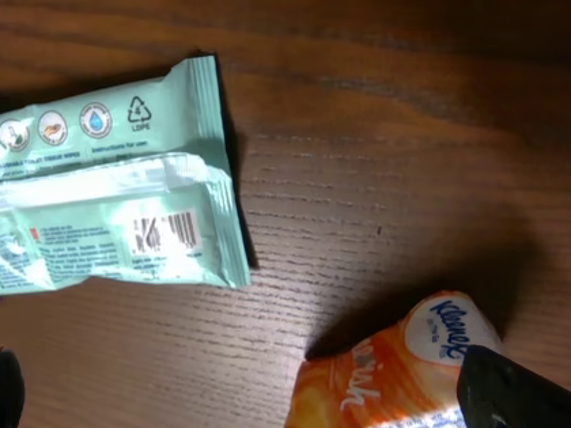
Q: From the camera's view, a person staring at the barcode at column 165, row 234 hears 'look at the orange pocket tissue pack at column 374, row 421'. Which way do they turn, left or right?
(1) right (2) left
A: (1)
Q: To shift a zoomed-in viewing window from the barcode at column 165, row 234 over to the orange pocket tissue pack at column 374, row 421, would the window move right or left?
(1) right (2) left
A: (1)
